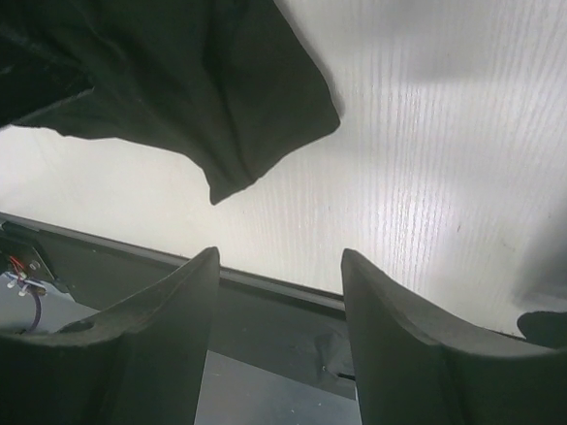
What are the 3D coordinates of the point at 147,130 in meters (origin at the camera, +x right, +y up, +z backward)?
(-0.099, 0.060, -0.268)

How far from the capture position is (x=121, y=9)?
21.0cm

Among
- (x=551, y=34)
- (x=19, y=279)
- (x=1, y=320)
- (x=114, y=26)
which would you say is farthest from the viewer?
(x=1, y=320)

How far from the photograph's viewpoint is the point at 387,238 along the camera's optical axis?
269mm

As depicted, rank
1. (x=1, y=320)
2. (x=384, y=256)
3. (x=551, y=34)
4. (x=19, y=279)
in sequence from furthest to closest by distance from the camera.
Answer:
(x=1, y=320)
(x=19, y=279)
(x=384, y=256)
(x=551, y=34)

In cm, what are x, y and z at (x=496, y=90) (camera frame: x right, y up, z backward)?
(10.9, 6.2, -19.0)

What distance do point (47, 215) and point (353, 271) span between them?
408 millimetres

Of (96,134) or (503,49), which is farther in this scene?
(96,134)

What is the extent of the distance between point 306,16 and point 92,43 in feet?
0.440

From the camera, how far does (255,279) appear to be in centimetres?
35.0

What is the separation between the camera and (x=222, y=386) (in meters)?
0.517

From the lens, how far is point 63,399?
4.9 centimetres

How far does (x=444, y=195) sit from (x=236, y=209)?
0.156 m

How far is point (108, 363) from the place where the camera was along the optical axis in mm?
60

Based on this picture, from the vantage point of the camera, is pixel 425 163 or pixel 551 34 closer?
pixel 551 34

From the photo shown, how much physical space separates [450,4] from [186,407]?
202 millimetres

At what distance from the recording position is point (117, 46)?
0.218m

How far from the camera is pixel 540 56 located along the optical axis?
0.578 ft

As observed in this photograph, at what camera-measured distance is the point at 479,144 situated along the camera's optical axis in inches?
8.14

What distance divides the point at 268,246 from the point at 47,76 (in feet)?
0.645

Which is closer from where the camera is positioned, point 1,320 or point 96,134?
point 96,134

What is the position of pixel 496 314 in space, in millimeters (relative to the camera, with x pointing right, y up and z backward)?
(154, -74, -269)

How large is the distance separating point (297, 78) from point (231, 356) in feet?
1.169
